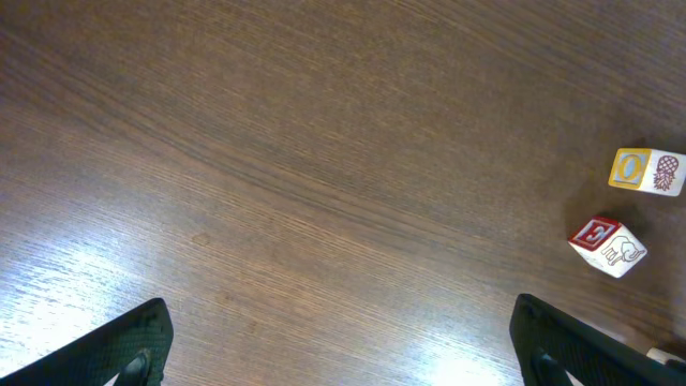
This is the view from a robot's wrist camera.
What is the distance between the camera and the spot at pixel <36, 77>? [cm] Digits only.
25.4
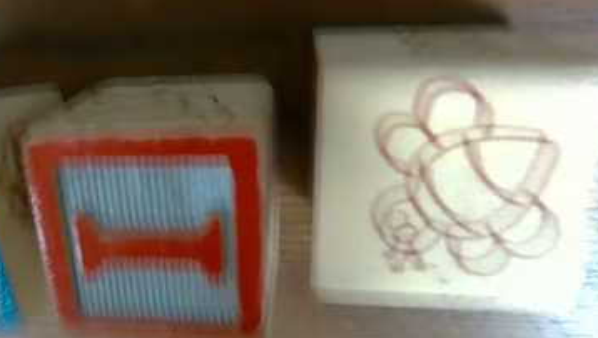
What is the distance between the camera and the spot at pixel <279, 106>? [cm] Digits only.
9.2
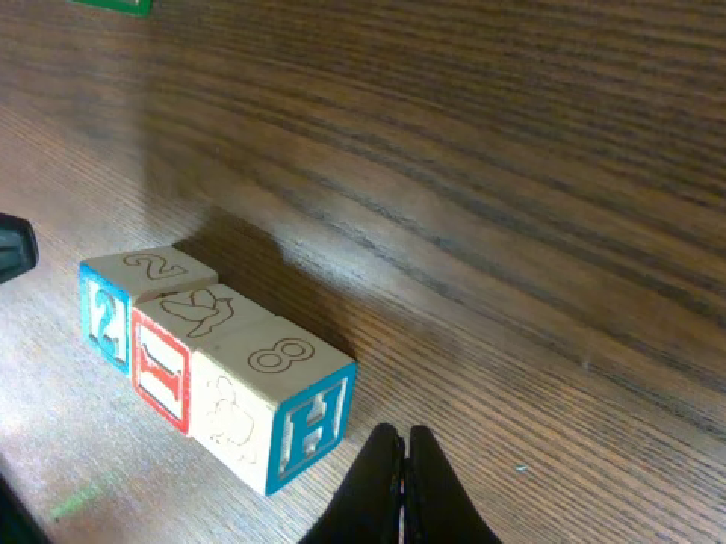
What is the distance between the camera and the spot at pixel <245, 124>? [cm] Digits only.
14.5
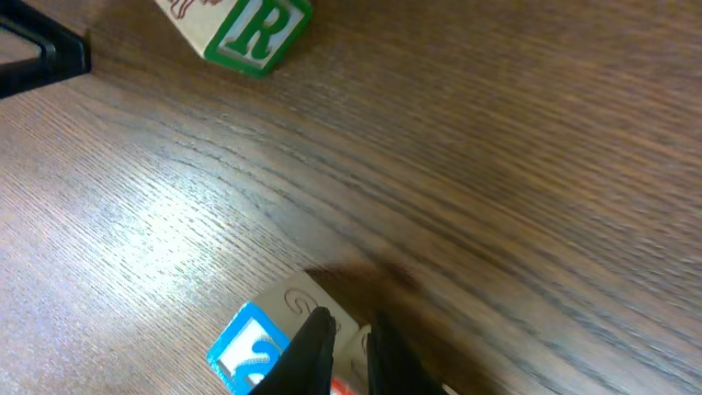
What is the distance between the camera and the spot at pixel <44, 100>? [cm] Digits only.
17.7
